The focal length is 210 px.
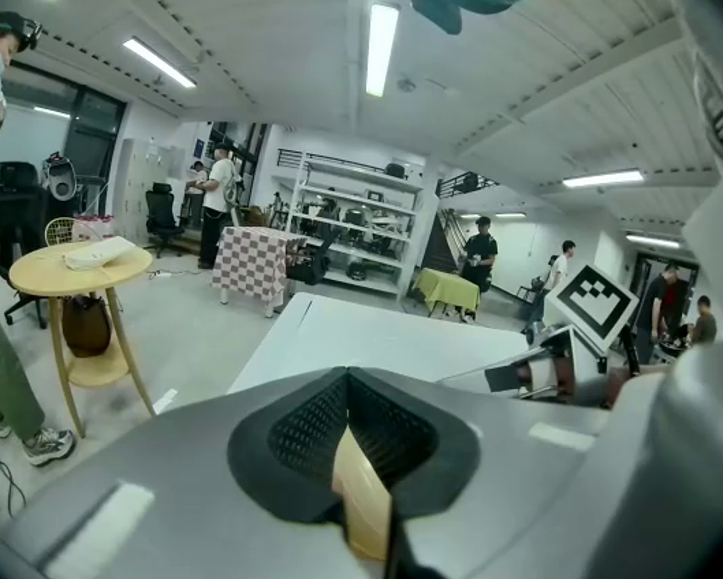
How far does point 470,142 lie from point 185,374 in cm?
438.3

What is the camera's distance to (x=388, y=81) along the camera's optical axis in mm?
1784

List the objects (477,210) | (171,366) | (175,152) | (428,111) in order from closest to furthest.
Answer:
(171,366) → (428,111) → (175,152) → (477,210)

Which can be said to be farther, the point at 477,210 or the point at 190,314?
the point at 477,210

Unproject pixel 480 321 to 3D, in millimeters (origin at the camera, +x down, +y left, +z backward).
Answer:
(592, -2082, -3373)

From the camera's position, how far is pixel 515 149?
2.427 meters

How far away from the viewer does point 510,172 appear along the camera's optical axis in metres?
3.248

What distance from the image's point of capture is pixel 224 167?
2.045 m

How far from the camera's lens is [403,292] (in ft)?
11.877

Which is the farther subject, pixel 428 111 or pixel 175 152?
pixel 175 152

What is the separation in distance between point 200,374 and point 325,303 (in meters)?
1.189

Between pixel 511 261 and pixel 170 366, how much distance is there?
6.971m

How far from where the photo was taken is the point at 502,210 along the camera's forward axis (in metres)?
4.811

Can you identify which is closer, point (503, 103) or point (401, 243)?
point (503, 103)

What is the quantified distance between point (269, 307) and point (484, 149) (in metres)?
4.094

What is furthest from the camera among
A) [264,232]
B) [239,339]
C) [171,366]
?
[264,232]

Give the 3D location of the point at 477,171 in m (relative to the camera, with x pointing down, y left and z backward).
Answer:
(-2.185, -2.246, -3.258)

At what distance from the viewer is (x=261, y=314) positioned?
75.19 inches

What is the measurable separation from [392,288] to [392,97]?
2926 mm

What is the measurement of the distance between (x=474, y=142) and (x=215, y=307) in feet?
13.478

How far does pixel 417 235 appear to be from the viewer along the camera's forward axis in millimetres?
3375

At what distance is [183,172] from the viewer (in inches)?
120.03

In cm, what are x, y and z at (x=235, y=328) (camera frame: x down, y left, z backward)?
(35.8, 107.8, -159.8)
